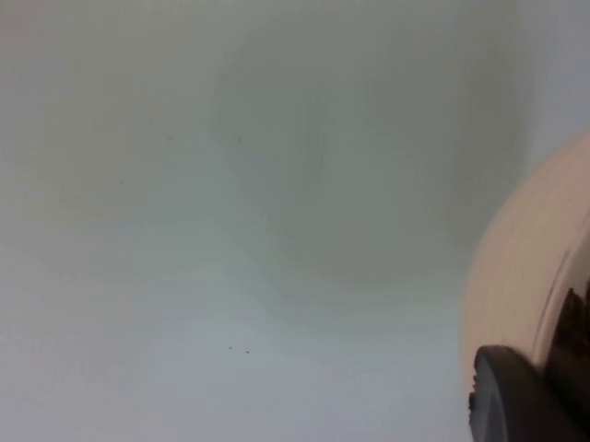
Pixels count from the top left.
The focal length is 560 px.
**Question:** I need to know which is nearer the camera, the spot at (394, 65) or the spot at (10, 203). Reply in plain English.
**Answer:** The closer one is the spot at (10, 203).

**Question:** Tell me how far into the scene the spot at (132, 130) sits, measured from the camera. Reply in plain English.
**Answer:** About 222 millimeters from the camera.

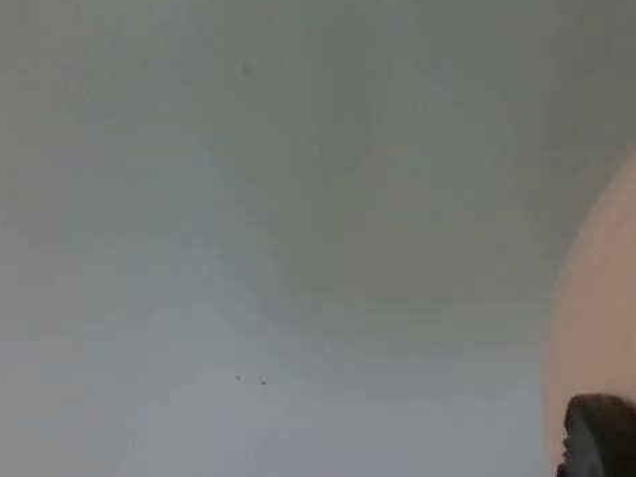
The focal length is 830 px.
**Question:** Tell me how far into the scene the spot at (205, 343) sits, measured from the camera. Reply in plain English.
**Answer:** About 240 millimeters from the camera.

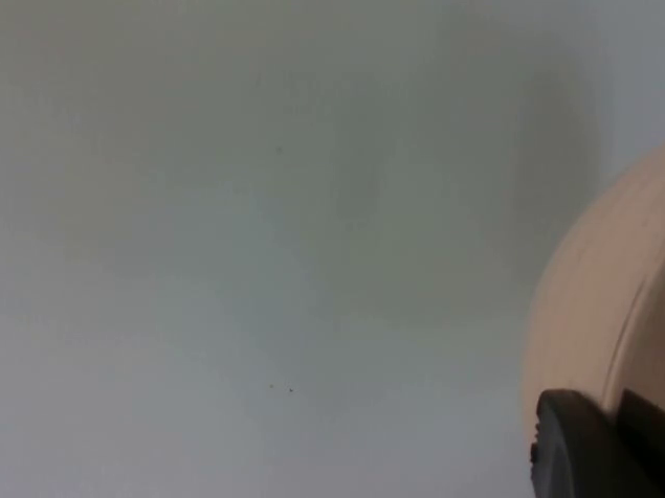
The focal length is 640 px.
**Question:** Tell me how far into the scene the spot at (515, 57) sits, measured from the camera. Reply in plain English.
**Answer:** About 260 millimeters from the camera.

